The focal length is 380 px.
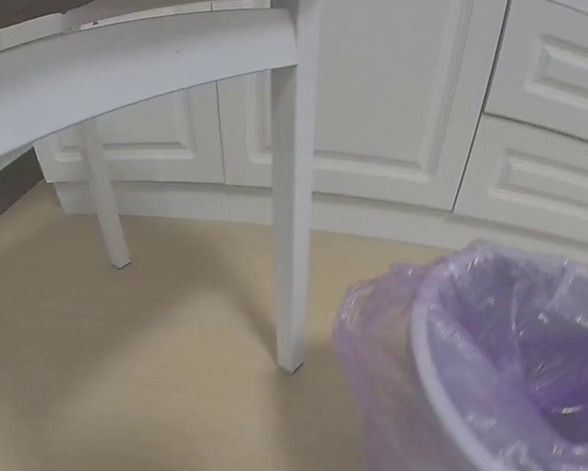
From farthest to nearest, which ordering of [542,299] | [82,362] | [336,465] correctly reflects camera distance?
[82,362]
[336,465]
[542,299]

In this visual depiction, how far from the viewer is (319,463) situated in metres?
0.35

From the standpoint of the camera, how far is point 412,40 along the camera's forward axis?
0.52 meters

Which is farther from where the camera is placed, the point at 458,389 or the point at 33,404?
the point at 33,404

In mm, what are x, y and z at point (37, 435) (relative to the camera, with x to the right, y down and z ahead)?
(-320, 222, 368)

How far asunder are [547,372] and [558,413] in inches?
1.33

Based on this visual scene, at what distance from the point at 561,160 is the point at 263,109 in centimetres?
48.4

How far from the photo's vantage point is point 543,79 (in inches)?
19.94

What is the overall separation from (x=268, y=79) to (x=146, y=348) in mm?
432

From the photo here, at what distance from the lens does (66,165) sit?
2.359 ft

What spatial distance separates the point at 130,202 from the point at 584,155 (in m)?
0.83

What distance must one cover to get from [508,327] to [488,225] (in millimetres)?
451

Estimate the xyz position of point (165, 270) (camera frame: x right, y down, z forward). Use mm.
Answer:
(-216, 52, 634)

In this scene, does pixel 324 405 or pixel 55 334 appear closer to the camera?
pixel 324 405

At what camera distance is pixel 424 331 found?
0.668ft

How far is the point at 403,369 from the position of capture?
0.623ft

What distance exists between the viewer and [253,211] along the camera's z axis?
73.6 centimetres

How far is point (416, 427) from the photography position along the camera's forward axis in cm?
16.4

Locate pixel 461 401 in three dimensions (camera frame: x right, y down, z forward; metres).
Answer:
(0.085, 0.079, 0.167)

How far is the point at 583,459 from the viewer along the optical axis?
0.14m

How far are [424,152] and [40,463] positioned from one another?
27.22 inches

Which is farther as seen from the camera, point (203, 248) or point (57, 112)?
point (203, 248)

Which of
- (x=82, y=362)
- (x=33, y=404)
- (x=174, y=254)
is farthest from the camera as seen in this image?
(x=174, y=254)
